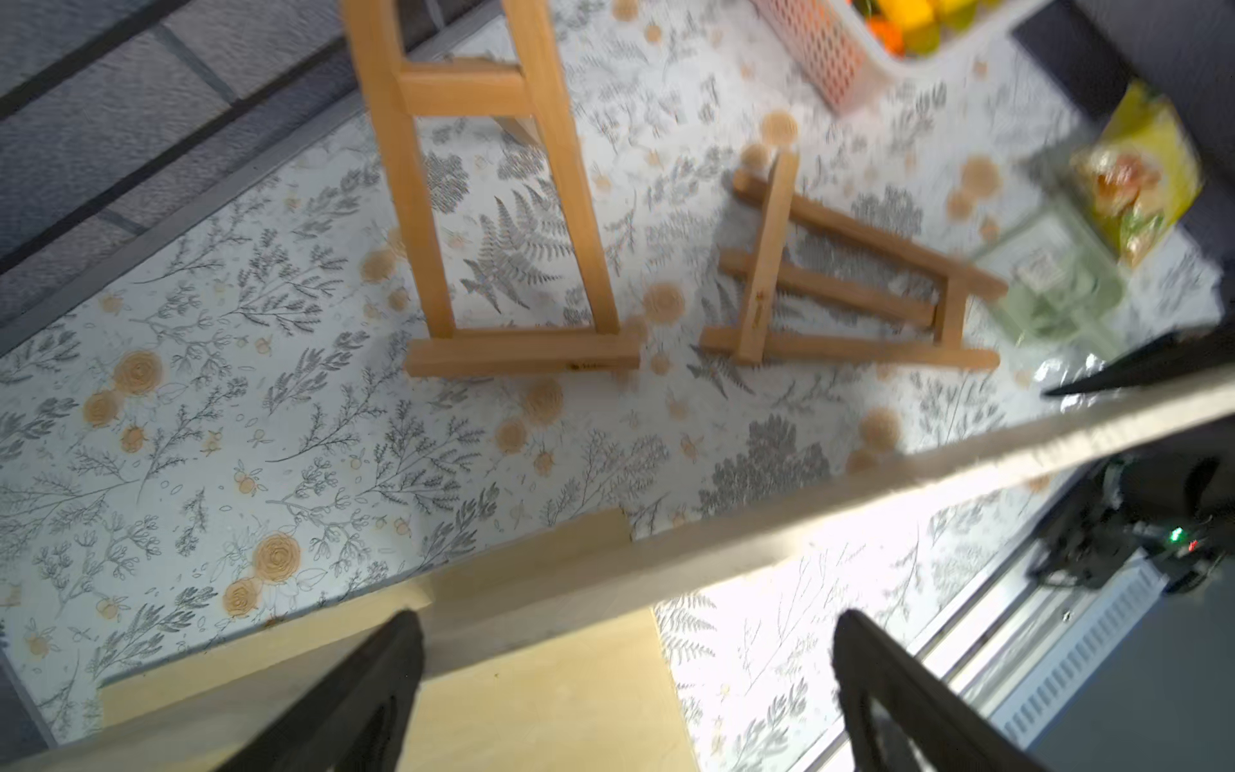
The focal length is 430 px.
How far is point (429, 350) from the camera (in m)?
0.358
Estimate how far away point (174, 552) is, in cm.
37.8
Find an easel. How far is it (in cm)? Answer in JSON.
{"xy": [465, 87], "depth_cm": 21.7}
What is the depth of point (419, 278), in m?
0.313
